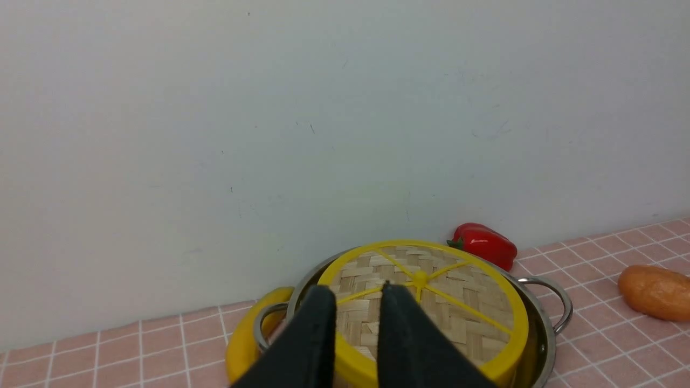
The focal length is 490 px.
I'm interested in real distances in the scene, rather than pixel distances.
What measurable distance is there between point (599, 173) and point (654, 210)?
0.574ft

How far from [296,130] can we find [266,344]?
9.26 inches

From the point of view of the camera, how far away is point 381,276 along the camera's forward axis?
520 mm

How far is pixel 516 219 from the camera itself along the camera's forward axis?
744 millimetres

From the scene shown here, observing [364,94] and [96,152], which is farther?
[364,94]

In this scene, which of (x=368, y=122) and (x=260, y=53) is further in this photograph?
(x=368, y=122)

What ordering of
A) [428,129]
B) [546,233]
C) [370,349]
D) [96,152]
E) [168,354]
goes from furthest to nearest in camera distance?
[546,233]
[428,129]
[168,354]
[96,152]
[370,349]

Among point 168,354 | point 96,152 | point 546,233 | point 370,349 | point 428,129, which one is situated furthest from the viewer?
point 546,233

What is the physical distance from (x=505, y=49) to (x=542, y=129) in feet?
0.461

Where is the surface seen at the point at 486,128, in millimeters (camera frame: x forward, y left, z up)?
(645, -184, 95)

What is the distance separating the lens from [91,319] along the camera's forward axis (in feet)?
1.913

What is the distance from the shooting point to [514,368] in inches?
17.88

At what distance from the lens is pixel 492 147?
66.3cm

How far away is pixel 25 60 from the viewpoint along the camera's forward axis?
43.5 cm

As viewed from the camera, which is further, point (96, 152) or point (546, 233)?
point (546, 233)

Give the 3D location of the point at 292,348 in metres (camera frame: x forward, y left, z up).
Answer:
(0.085, 0.009, -0.026)

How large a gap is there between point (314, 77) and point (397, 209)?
0.220 meters

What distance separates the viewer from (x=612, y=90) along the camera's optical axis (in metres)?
0.684

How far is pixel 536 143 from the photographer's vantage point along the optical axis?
684 millimetres

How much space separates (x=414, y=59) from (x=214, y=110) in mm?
232

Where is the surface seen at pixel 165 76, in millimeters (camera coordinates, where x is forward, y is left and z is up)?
(480, 178, 121)

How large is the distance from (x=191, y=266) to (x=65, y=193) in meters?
0.161

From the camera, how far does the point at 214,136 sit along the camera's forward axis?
0.525 metres
